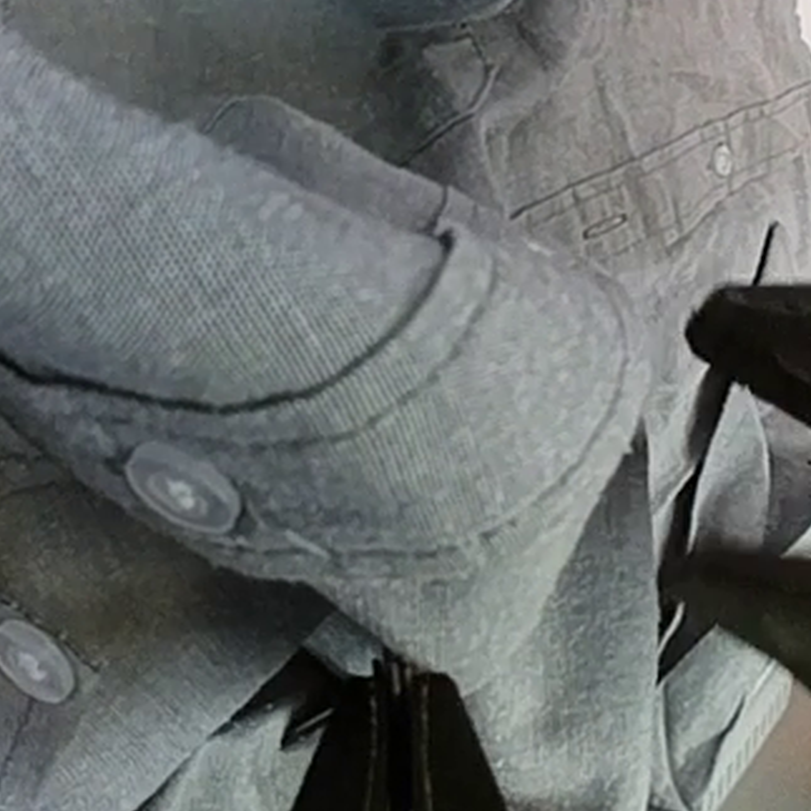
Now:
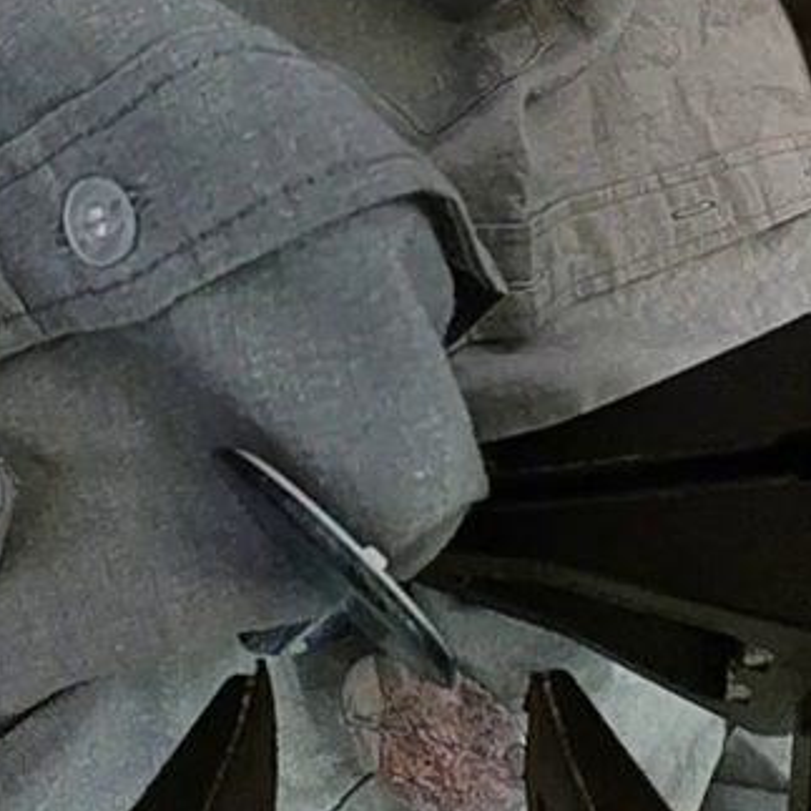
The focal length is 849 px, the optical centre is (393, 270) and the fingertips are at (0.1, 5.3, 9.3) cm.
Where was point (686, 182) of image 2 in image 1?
[600, 194]
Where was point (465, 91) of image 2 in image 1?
[403, 128]
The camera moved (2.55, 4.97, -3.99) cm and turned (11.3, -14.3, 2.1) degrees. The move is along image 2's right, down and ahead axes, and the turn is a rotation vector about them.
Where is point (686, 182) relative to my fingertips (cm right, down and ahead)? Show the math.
In image 1: (600, 194)
Lens distortion: small
Corrected for the turn = (600, 194) rotated by (-11.3, 14.3, -2.1) degrees = (845, 351)
Parallax in y = 351 − 182 = 169 px
Pixels from centre = 351 − 270 = 81 px
Depth = (focal length × move down − pixels from centre × move ahead) / parallax = (849 × 4.97 − 81 × (-3.99)) / 169 = (4219.53 − (-323.19)) / 169 = 4542.72 / 169 = 26.9 cm
Right of the camera ≈ 9.7 cm
Down from the camera ≈ -2.9 cm
Offset = (right, down, depth) − fingertips = (9.7, -2.9, 26.9) − (0.1, 5.3, 9.3) = (9.6, -8.2, 17.6) cm
Between the fingers? no
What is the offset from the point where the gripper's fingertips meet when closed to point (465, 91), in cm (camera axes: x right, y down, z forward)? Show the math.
In image 1: (403, 128)
Lens distortion: small
Corrected for the turn = (403, 128) rotated by (-11.3, 14.3, -2.1) degrees = (617, 291)
Parallax in y = 291 − 91 = 200 px
Pixels from centre = 291 − 270 = 21 px
Depth = (focal length × move down − pixels from centre × move ahead) / parallax = (849 × 4.97 − 21 × (-3.99)) / 200 = (4219.53 − (-83.79)) / 200 = 4303.32 / 200 = 21.5 cm
Right of the camera = (x − centre x) × depth / focal length = (465 − 393) × 21.5 / 849 = 1.8 cm
Down from the camera = (y − centre y) × depth / focal length = (91 − 270) × 21.5 / 849 = -4.5 cm
Offset = (right, down, depth) − fingertips = (1.8, -4.5, 21.5) − (0.1, 5.3, 9.3) = (1.7, -9.8, 12.2) cm
Between the fingers? no
